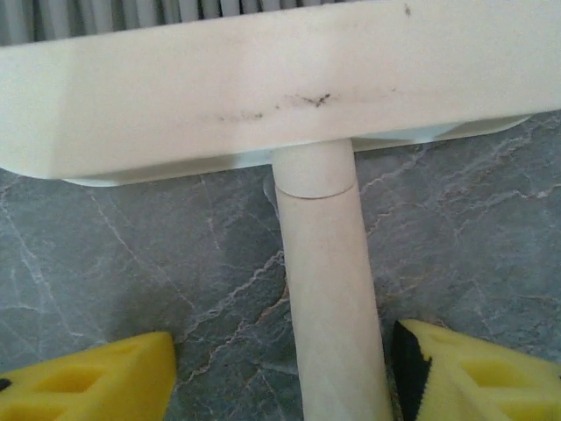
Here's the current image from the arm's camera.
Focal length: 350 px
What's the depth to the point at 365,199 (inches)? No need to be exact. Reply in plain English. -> Looks like 4 inches.
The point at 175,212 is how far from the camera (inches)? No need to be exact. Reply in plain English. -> It's roughly 4 inches from the lens.
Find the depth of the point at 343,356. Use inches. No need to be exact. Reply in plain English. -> Roughly 3 inches.
